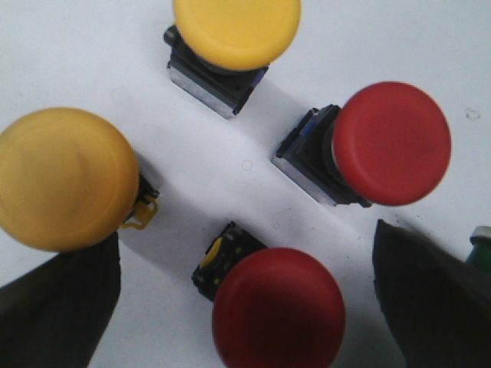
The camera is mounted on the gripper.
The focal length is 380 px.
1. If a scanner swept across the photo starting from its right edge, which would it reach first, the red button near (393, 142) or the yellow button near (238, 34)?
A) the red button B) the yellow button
A
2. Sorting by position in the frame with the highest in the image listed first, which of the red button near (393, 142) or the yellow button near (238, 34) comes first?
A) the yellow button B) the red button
A
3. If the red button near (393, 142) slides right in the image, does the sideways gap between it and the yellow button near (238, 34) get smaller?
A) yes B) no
B
